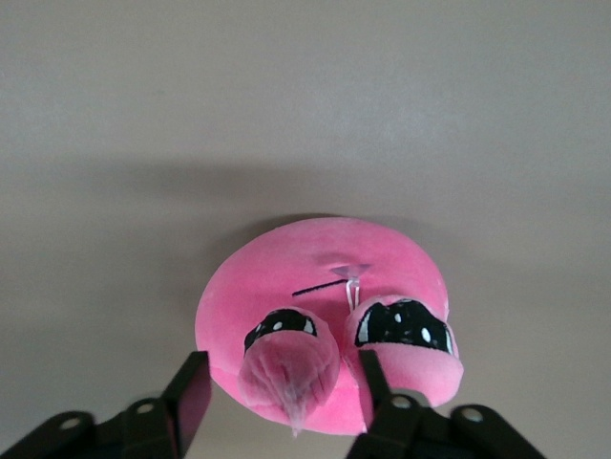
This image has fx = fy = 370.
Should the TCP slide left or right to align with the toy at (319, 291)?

Right

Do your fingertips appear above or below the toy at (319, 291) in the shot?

Below

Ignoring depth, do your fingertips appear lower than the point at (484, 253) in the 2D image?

Yes

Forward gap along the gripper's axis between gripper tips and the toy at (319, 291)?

~7 cm

